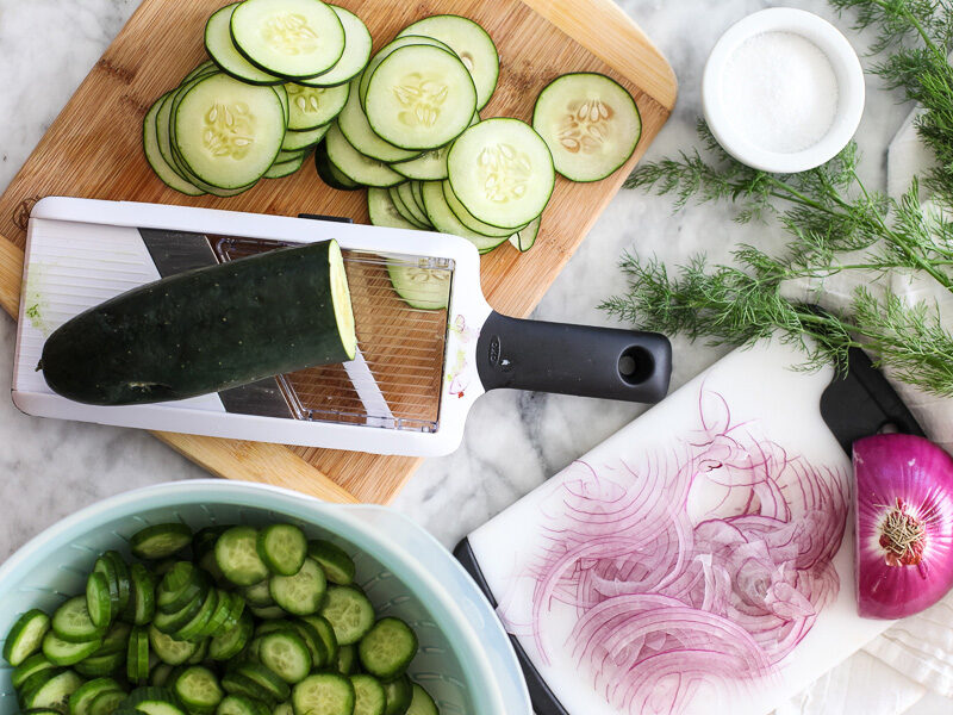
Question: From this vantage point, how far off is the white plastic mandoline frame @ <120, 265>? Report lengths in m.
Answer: 0.52m

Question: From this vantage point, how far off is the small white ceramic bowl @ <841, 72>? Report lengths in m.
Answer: 0.53m

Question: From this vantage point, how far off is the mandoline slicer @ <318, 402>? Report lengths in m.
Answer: 0.53m

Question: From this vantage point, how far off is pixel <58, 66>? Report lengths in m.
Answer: 0.55m

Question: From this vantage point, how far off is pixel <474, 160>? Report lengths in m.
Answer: 0.52m

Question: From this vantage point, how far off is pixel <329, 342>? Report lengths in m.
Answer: 0.48m

